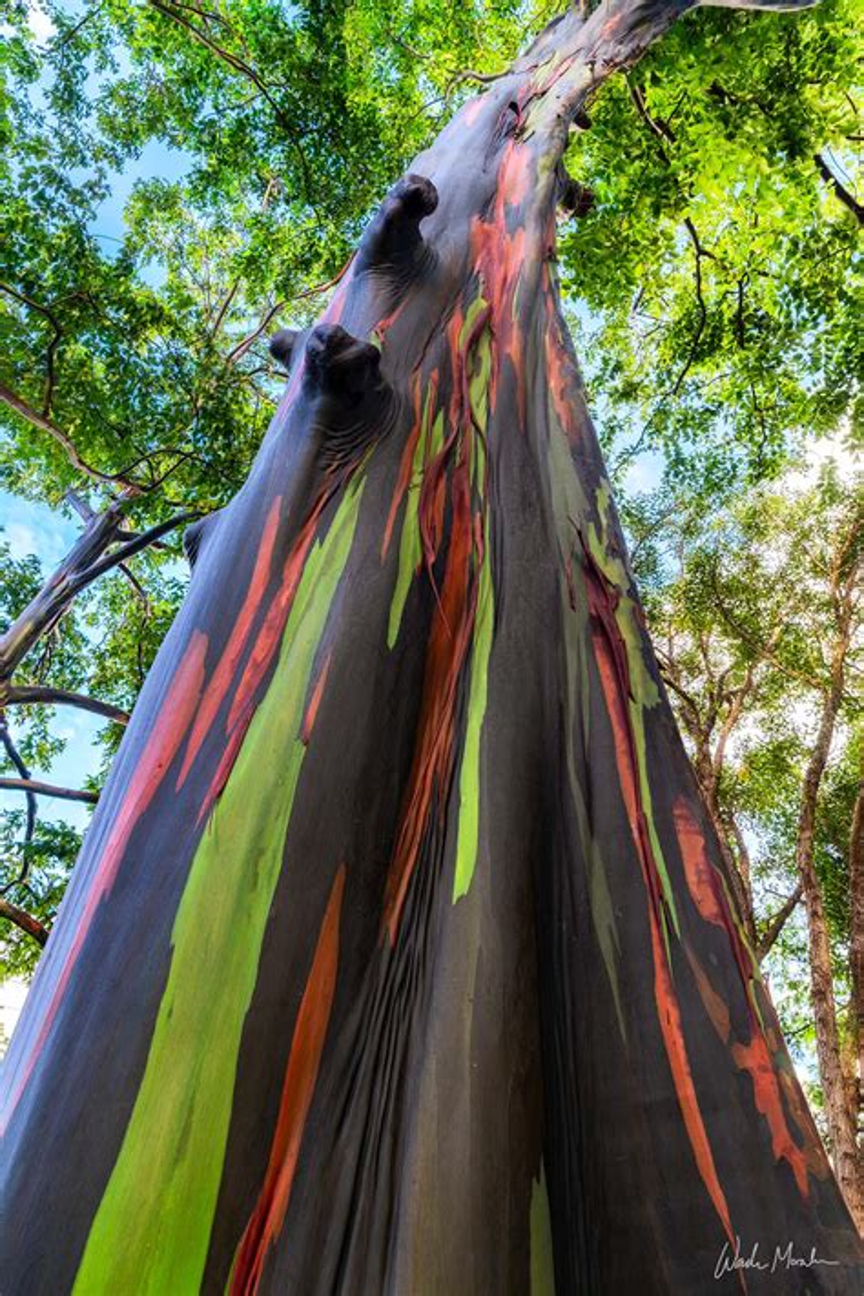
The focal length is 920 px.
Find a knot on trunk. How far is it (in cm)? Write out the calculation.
Pixel: (347, 392)
Edges: (334, 325), (358, 452)
Span in the image = √((358 − 334)² + (452 − 325)²) = 129 px
Real span ≈ 30.0 cm
Depth = focal length × real span / span in the image = 920 × 30.0 / 129 = 214.0 cm
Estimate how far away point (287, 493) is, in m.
2.028
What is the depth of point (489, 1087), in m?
1.352
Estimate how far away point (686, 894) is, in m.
1.620
